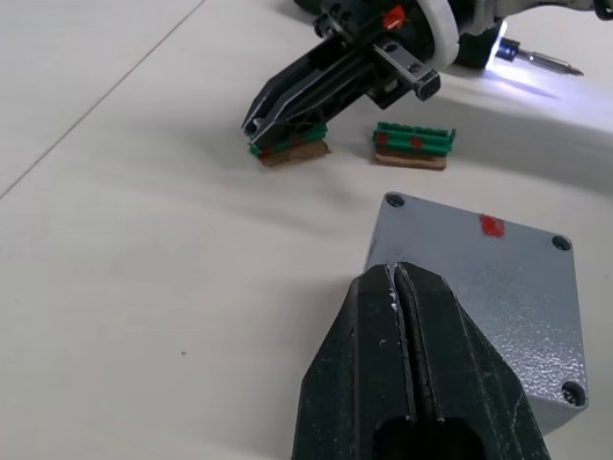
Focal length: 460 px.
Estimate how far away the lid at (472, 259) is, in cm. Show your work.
True size ~ 8.5 cm
Edges: (401, 193), (585, 363)
Size in pixels = sqrt((585 - 401)**2 + (363 - 193)**2) = 251 px
Distance = focal length * true size / size in pixels = 460 * 8.5 / 251 = 15.6 cm
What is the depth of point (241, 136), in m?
0.251
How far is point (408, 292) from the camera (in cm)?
7.8
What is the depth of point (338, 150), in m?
0.257
